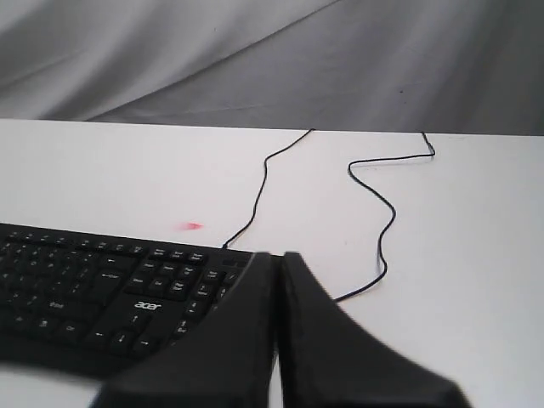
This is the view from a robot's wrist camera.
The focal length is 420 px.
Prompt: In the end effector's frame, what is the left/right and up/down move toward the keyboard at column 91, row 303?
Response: The gripper should go 14.5 centimetres left and 13.4 centimetres down.

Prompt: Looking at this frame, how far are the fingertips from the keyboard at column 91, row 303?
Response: About 27.2 centimetres straight-line.

